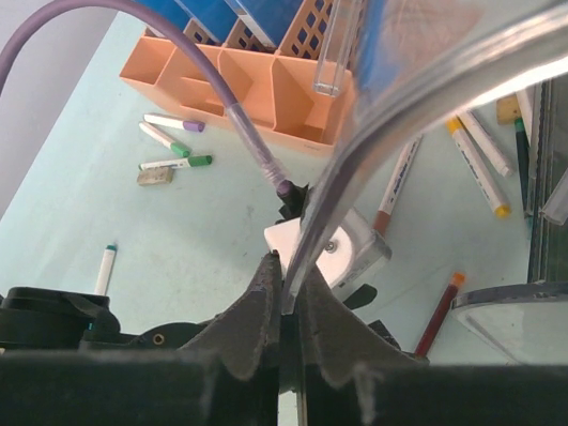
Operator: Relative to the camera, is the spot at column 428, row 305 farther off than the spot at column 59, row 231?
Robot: No
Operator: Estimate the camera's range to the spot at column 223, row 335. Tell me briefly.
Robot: Depth: 8.4 cm.
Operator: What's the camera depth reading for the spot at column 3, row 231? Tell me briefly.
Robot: I'd say 78.9 cm.
